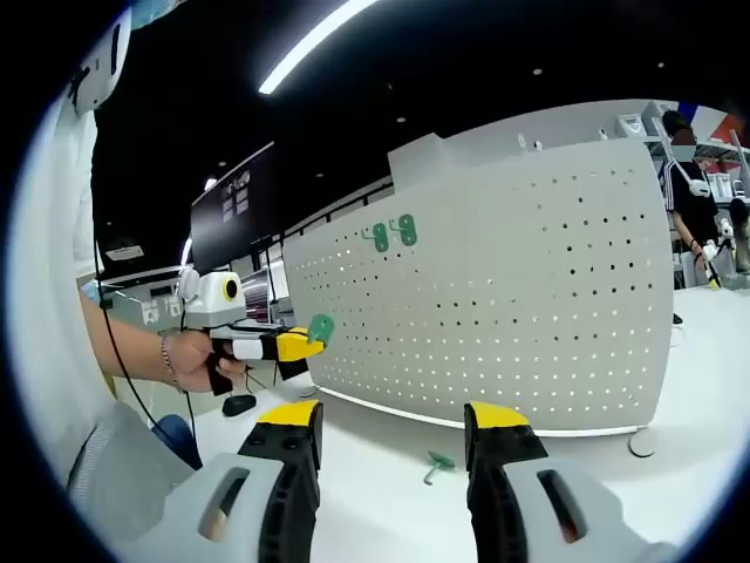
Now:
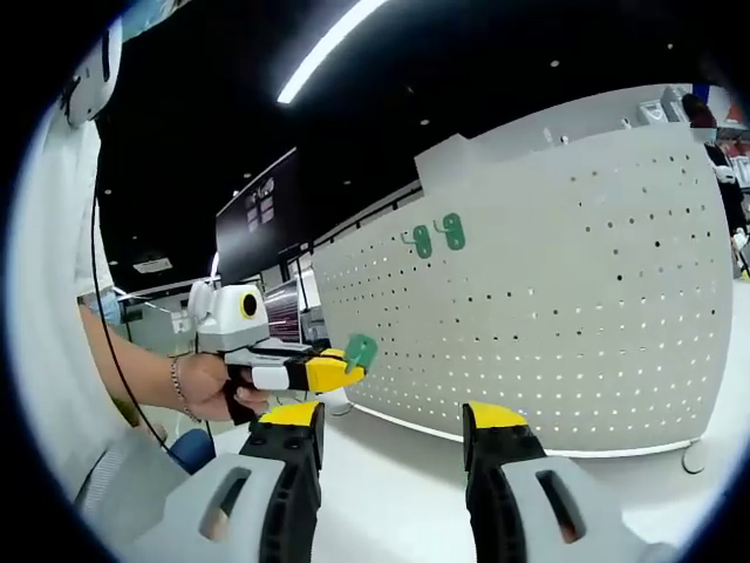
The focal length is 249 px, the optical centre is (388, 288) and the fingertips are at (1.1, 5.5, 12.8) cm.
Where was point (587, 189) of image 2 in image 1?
[546, 194]
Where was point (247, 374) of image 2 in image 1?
[228, 347]
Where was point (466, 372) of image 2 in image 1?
[431, 355]
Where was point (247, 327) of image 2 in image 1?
[229, 308]
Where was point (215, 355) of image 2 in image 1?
[200, 332]
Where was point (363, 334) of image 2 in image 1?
[324, 314]
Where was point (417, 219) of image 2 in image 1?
[378, 218]
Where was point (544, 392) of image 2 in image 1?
[504, 373]
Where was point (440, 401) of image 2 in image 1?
[407, 383]
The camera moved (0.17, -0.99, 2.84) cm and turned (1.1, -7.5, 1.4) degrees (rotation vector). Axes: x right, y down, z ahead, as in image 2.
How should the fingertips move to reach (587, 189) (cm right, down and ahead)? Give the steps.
Same point in image 1: (546, 194)
Lens distortion: too large to triangulate
Estimated depth ≈ 17.1 cm
Right of the camera ≈ 19.6 cm
Down from the camera ≈ -9.7 cm
From the fingertips = (right, down, depth) - fingertips = (19.6, -9.7, 17.1) - (1.1, 5.5, 12.8) = (18.5, -15.2, 4.3) cm
Would the fingertips close on that exact spot? no
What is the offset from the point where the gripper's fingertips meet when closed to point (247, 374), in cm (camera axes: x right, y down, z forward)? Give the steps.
Same point in image 1: (228, 347)
Lens distortion: too large to triangulate
Estimated depth ≈ 19.0 cm
Right of the camera ≈ -12.8 cm
Down from the camera ≈ 7.9 cm
From the fingertips = (right, down, depth) - fingertips = (-12.8, 7.9, 19.0) - (1.1, 5.5, 12.8) = (-13.9, 2.4, 6.2) cm
Would the fingertips close on that exact spot? no
